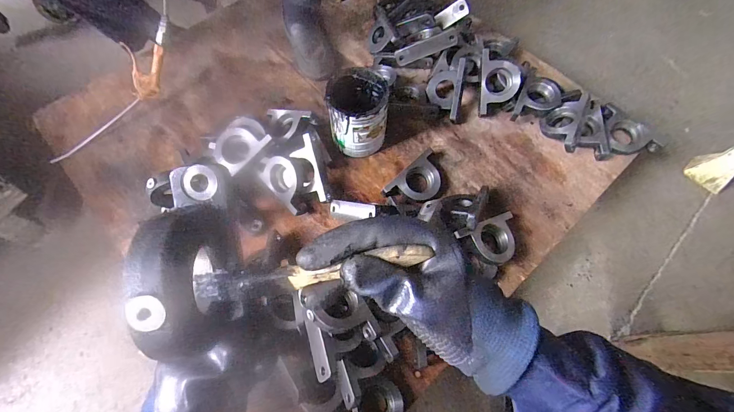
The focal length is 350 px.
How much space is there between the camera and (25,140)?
1.124m

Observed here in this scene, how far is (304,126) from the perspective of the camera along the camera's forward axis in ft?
2.440

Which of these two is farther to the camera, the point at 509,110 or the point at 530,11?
the point at 530,11

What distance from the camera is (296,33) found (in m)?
0.873

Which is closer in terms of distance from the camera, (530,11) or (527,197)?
(527,197)

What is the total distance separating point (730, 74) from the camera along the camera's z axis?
0.941 m

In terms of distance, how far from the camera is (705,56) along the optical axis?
3.475 ft

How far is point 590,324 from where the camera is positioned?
2.480ft

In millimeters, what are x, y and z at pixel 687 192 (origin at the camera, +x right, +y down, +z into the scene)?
(799, -34, 860)

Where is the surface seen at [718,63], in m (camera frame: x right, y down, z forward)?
(1.029, -0.419, 1.012)

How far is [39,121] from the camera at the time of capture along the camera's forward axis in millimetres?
829

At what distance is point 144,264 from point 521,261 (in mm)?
677

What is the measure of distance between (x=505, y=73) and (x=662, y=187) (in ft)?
1.585

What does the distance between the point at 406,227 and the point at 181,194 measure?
0.533ft

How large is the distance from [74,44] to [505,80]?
4.044 feet

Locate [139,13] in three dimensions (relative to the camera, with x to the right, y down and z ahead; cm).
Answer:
(-54.3, -46.0, 82.5)

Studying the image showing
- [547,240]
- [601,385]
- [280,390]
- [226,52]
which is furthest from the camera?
[226,52]

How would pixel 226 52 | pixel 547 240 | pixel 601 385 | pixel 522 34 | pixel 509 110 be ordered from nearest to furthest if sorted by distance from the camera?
pixel 601 385
pixel 547 240
pixel 509 110
pixel 226 52
pixel 522 34

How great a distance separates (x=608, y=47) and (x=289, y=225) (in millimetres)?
1082

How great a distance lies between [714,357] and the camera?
540 millimetres

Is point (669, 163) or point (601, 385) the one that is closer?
point (601, 385)

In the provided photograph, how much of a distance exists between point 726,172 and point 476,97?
2.010 feet

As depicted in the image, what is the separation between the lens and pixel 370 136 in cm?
74.5
